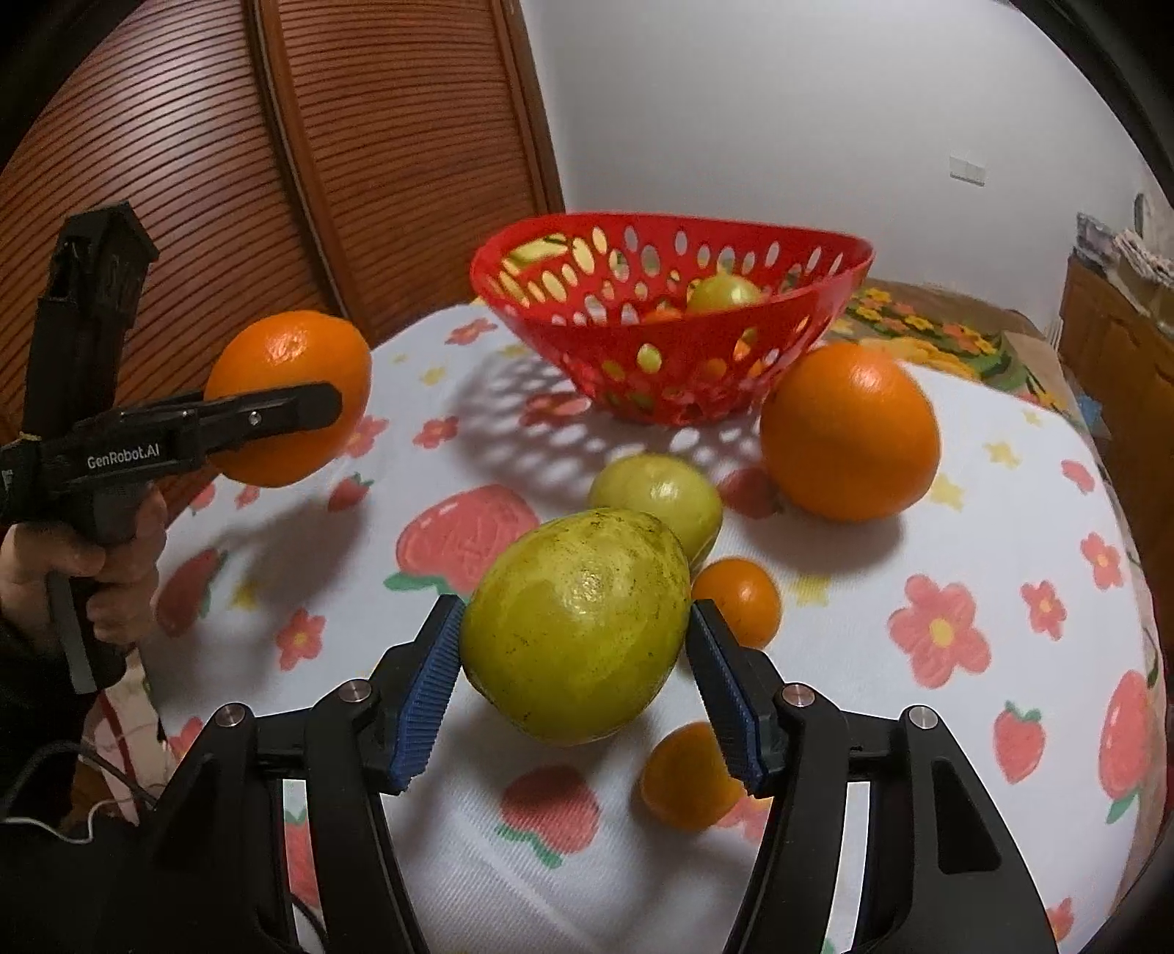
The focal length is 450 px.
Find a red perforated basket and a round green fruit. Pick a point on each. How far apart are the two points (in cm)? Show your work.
Red perforated basket: pixel (734, 352), depth ≈ 18.3 cm
Round green fruit: pixel (660, 495), depth ≈ 16.4 cm
Gap in the image plane ≈ 7.2 cm
Depth gap = 18.3 - 16.4 = 1.9 cm
Total distance = sqrt(gap in the image plane^2 + depth gap^2) = sqrt(7.2^2 + 1.9^2) = 7.4 cm
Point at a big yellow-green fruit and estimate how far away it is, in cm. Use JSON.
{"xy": [579, 624], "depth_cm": 9.1}
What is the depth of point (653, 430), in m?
0.262
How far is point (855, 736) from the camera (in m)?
0.062
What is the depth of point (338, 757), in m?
0.056
